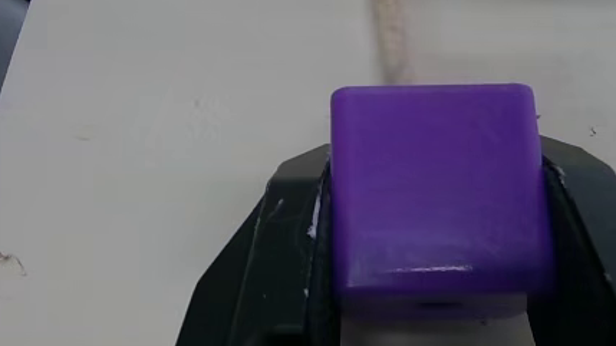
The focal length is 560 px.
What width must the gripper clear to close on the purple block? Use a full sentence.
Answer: Side to side, the width of the purple block is about 2.8 cm.
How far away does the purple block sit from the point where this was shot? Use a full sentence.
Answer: Measured from the camera, the purple block is 7.3 cm away.
